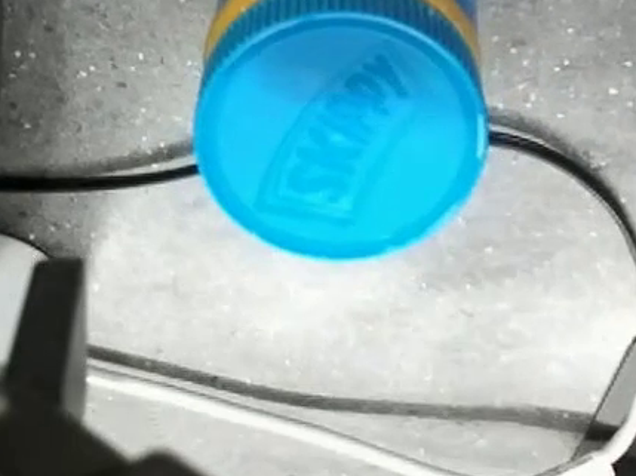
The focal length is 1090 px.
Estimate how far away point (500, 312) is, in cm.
50.3
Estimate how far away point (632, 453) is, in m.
0.547
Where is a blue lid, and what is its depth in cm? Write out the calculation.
Position in the image: (344, 103)
Edge pixels: (196, 119), (485, 119)
Apparent size = 485 - 196 = 289 px
Actual size ~ 7.1 cm
Distance from the camera = focal length * actual size / apparent size = 1090 * 7.1 / 289 = 26.8 cm
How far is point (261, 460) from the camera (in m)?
0.614
